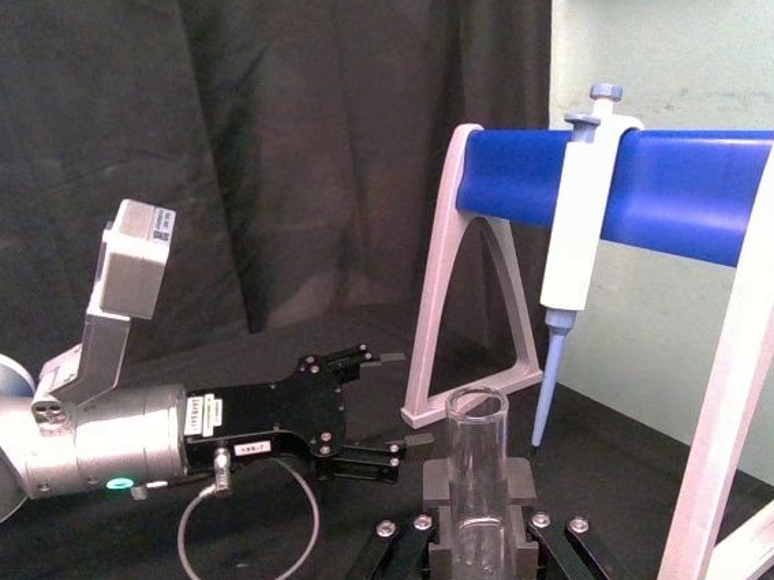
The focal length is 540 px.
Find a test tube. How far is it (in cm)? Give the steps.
Position in the image: (474, 408)
Edge pixels: (449, 487), (506, 485)
Apparent size = sqrt((506 - 449)**2 + (487 - 485)**2) = 57 px
Real size ~ 1.5 cm
Distance from the camera = focal length * real size / apparent size = 540 * 1.5 / 57 = 14.2 cm
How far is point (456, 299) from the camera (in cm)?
92.7
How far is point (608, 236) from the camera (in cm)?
34.0
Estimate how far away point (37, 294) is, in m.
0.614
